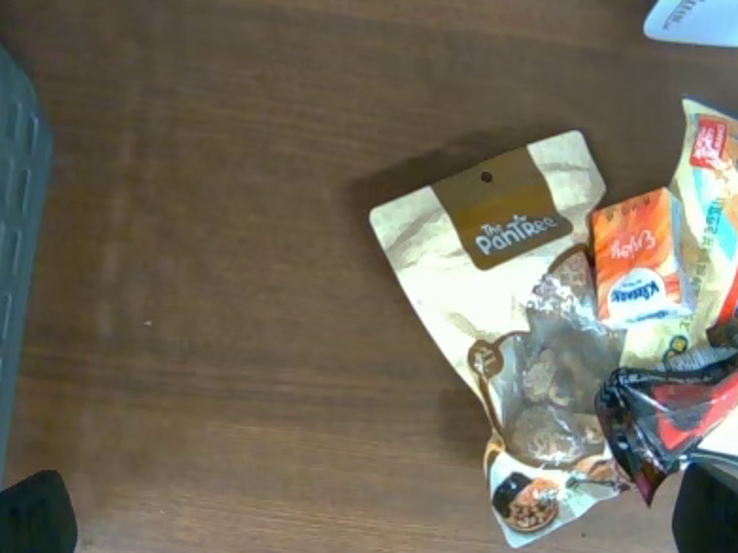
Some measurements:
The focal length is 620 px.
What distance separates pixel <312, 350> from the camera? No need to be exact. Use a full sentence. The distance from the camera to pixel <312, 350> comes out to 395 mm.
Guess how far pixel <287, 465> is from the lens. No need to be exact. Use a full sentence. From where the picture was taken, pixel <287, 465> is about 387 mm away.
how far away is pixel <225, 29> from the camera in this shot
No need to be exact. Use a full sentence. The range from the camera to pixel <225, 29> is 417 mm.
